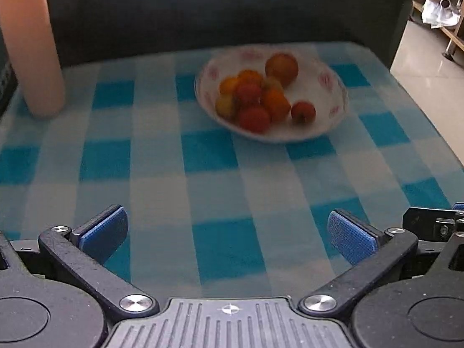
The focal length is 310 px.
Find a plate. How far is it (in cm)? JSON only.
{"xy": [317, 85], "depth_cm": 39.9}
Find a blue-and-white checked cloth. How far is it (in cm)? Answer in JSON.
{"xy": [227, 213], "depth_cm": 28.3}
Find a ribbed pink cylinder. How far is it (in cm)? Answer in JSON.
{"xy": [20, 2], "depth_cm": 24.5}
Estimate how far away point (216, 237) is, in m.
0.27
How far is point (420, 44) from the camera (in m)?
1.28
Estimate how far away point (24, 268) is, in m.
0.07
